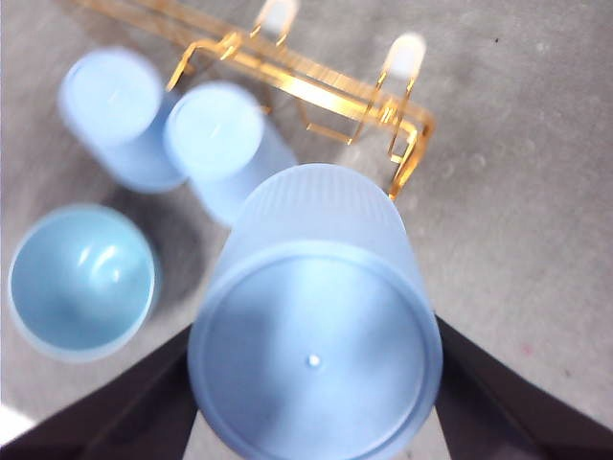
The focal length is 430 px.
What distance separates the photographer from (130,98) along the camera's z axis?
0.26 m

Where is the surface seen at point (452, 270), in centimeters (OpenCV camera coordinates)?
(12.0, 3.7, 37.6)

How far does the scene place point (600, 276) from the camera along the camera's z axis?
0.37 meters

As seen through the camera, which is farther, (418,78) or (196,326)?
(418,78)

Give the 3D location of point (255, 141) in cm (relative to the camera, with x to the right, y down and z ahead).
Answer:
(-3.4, -5.0, 24.7)

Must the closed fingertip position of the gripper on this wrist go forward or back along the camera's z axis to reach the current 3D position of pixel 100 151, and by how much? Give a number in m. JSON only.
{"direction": "forward", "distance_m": 0.158}

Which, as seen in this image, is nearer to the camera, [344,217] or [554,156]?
[344,217]

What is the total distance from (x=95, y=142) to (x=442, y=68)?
0.966 ft

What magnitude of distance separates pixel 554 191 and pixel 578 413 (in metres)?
0.35

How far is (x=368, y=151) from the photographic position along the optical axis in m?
0.39

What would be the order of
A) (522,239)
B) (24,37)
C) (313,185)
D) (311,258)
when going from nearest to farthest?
(311,258)
(313,185)
(522,239)
(24,37)

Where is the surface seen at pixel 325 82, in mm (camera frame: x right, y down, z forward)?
(10, -134, 397)

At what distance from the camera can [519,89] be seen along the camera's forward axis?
15.18 inches

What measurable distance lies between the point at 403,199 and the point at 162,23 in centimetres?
28.1

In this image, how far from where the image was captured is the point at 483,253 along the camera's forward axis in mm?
376

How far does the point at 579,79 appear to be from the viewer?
1.255 ft

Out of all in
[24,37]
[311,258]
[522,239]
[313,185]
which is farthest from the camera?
[24,37]

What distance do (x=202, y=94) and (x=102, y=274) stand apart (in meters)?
0.22

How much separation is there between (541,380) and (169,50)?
1.454ft

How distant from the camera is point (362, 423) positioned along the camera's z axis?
96 mm

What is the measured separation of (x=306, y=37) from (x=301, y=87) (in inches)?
1.92

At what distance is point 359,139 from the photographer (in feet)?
1.29

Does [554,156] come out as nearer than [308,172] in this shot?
No

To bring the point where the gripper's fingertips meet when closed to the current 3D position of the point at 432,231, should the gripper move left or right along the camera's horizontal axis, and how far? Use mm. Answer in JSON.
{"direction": "right", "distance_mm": 103}

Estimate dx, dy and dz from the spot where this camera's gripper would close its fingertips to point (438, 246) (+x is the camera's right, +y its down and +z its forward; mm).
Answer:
(108, -14, 256)

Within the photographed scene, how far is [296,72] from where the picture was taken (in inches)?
15.73

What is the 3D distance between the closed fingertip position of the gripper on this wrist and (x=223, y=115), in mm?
166
